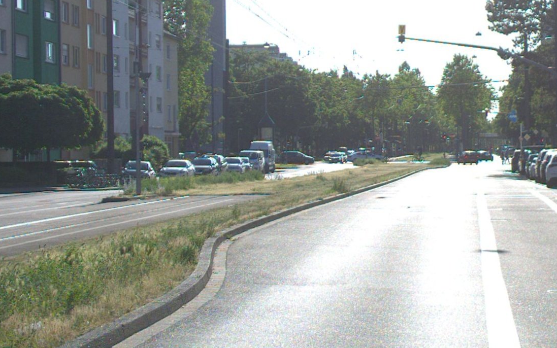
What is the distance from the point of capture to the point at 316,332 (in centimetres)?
1450

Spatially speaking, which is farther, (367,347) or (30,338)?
(367,347)

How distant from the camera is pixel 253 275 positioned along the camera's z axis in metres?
20.8

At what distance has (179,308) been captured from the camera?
15.5m

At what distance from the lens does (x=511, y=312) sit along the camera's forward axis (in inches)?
671

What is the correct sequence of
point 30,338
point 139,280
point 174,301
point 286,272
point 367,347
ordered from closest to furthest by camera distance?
point 30,338 → point 367,347 → point 174,301 → point 139,280 → point 286,272

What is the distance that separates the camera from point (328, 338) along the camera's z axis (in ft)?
46.9

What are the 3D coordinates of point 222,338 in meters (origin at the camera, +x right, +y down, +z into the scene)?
(-0.46, 1.34, 14.34)

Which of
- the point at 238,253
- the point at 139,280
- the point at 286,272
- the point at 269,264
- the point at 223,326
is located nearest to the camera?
the point at 223,326

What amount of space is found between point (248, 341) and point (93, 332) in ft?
4.36

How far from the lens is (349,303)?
1760 centimetres

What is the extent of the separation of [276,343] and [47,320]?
1802 millimetres

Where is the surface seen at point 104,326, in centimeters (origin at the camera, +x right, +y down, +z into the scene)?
(-136, 118, 1365)

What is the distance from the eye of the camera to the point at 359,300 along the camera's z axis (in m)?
17.8

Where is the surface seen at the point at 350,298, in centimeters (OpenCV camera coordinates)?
(74, 128, 1798)

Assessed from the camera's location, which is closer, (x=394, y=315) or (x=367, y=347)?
(x=367, y=347)

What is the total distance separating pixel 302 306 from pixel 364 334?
95.5 inches

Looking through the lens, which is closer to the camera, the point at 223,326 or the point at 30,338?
the point at 30,338

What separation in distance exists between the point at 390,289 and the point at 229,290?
1879 millimetres

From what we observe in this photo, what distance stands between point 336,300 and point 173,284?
166 centimetres

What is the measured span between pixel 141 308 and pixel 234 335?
44.0 inches

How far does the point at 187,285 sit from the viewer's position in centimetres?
1775

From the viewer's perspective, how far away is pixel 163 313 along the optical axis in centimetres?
1481
